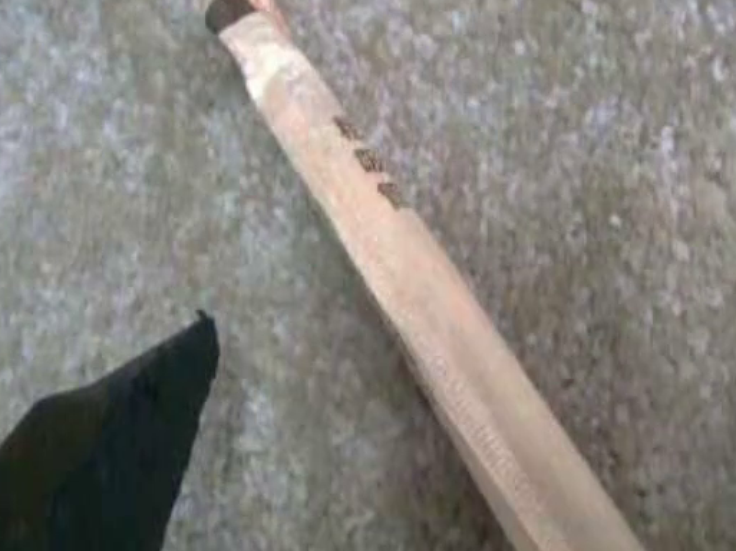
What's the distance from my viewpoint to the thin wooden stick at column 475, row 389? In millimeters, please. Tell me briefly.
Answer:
The thin wooden stick at column 475, row 389 sits about 109 millimetres away.
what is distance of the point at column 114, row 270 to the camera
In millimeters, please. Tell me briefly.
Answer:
Maybe 153 millimetres.
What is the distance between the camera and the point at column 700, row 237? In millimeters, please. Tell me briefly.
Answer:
It's about 118 millimetres away.
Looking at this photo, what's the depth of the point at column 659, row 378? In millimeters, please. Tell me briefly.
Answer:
113 millimetres or so.
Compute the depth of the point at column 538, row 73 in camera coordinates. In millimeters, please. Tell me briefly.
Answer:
136 millimetres.
